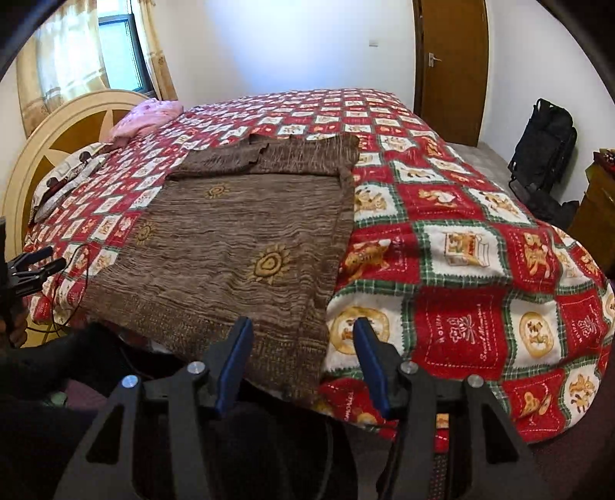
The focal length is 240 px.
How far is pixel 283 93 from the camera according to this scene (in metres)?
1.241

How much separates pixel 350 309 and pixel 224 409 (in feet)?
0.432

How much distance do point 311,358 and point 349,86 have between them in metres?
2.531

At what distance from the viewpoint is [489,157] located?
1.758 m

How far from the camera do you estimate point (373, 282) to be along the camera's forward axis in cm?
17.6

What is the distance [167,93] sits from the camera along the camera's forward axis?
59.08 inches

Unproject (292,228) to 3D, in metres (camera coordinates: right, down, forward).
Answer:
(-0.010, -0.040, 0.274)

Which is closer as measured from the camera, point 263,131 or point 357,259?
point 357,259

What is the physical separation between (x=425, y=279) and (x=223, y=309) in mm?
180

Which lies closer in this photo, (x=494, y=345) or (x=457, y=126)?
(x=494, y=345)

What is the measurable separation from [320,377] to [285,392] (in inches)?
1.11

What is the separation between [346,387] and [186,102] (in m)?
2.755

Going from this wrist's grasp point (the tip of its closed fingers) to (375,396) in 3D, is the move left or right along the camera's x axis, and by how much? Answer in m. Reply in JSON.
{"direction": "right", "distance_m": 0.025}

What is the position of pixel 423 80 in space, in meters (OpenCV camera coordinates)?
(1.214, -1.799, 1.573)

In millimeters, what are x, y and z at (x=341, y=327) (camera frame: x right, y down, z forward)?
(31, 49, 172)

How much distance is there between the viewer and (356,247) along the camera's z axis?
21.1cm

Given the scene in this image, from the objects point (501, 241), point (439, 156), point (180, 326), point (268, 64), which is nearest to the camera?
point (501, 241)

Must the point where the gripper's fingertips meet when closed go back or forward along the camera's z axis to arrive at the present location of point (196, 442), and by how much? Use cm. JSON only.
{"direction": "back", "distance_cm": 8.7}

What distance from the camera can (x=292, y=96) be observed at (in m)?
1.087

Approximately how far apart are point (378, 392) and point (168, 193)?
50.3 cm

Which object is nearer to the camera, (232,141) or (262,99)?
(232,141)

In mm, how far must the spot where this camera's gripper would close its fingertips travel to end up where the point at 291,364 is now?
54

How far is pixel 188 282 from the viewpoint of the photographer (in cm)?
25.1

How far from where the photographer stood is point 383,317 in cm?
16.7

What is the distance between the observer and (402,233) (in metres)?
0.202

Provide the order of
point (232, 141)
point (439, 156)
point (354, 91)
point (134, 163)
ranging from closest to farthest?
point (439, 156), point (232, 141), point (134, 163), point (354, 91)

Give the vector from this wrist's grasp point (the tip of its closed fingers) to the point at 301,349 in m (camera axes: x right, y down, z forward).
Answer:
(-0.001, 0.029, 0.040)
